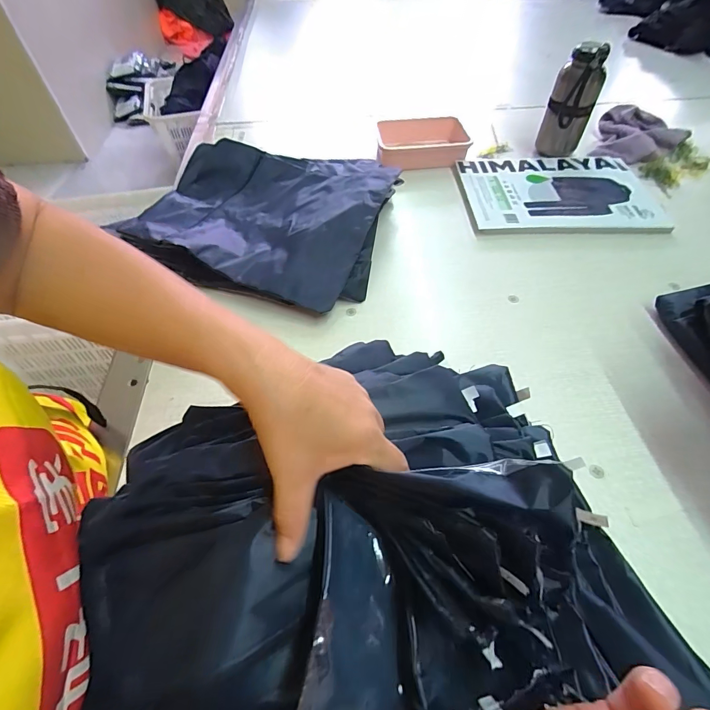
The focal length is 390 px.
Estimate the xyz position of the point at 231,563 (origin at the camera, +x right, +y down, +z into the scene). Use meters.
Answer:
(-0.076, 0.127, 0.236)

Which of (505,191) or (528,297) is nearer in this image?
(528,297)

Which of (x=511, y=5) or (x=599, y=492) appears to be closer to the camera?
(x=599, y=492)

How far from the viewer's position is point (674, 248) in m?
0.583

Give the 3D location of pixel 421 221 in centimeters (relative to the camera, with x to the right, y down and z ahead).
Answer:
(11.0, -22.0, 63.7)

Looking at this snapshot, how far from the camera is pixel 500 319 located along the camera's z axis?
19.70 inches

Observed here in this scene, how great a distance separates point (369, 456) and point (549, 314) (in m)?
0.373

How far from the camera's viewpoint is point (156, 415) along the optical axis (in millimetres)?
431

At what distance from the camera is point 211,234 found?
55.3 centimetres

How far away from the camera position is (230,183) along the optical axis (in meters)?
0.643

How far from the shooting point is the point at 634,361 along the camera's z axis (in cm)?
45.3

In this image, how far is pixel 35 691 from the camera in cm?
16.5

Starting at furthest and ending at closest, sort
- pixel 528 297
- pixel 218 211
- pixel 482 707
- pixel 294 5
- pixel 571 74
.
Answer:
1. pixel 294 5
2. pixel 571 74
3. pixel 218 211
4. pixel 528 297
5. pixel 482 707

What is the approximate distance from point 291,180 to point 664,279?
582 mm

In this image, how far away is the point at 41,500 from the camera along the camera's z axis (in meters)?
0.202

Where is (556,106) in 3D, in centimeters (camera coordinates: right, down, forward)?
(36.9, -45.6, 70.6)

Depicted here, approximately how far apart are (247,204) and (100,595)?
54.3 centimetres

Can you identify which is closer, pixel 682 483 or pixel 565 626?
pixel 565 626

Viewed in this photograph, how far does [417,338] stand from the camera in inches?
19.47

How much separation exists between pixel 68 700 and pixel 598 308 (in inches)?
23.62

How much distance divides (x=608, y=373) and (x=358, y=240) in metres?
0.347

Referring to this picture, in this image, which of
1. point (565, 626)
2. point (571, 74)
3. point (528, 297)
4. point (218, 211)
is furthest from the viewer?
point (571, 74)

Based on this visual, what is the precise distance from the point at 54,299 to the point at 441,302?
419mm
